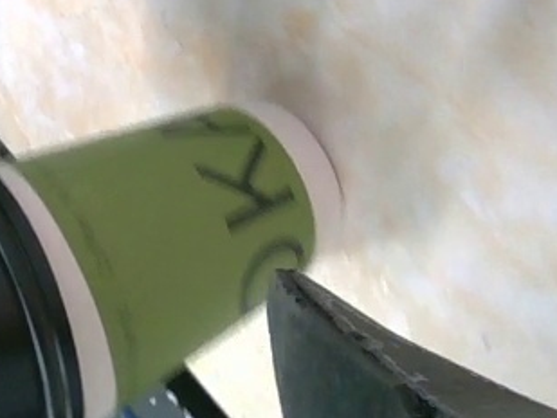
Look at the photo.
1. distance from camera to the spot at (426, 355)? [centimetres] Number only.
10.9
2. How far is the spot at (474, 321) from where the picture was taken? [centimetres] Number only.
23.7
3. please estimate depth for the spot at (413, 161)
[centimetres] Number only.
23.0
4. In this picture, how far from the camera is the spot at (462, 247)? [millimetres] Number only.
230
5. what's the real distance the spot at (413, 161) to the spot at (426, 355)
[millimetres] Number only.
126
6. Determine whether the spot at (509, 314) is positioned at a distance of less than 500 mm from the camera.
Yes.
